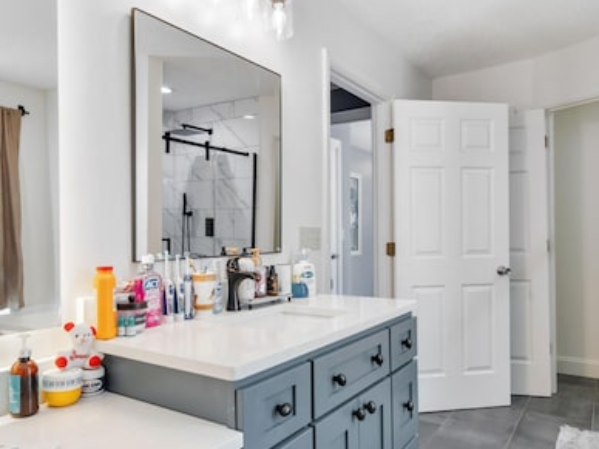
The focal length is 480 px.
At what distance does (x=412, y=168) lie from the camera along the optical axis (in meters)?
3.19

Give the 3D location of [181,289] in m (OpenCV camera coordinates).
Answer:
(-0.39, 0.21, 1.53)

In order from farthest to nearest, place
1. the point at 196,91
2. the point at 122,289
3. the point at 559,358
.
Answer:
the point at 559,358 → the point at 196,91 → the point at 122,289

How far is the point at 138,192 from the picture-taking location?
57.0 inches

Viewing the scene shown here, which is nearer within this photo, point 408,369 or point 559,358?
point 408,369

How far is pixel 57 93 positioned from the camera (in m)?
1.25

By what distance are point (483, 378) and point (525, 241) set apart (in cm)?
100

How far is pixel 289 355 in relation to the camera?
1.11m

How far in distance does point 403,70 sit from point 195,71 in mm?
2155

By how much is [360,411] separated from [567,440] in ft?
6.21

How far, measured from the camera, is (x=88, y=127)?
4.35ft

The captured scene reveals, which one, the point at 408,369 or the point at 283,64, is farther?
the point at 283,64

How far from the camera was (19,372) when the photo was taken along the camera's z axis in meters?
1.01

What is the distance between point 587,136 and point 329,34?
2540mm

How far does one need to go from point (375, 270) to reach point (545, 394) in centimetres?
152

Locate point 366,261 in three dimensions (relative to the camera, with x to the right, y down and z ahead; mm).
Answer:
(745, 428, 5448)

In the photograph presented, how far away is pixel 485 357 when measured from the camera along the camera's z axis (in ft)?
10.5

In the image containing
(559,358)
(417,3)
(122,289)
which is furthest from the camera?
(559,358)

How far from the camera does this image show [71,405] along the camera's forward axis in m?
1.07

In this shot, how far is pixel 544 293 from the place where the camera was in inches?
134

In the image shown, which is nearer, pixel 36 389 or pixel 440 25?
pixel 36 389

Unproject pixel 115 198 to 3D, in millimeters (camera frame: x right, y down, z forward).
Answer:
(-546, -76, 1398)

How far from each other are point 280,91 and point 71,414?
1.56 m
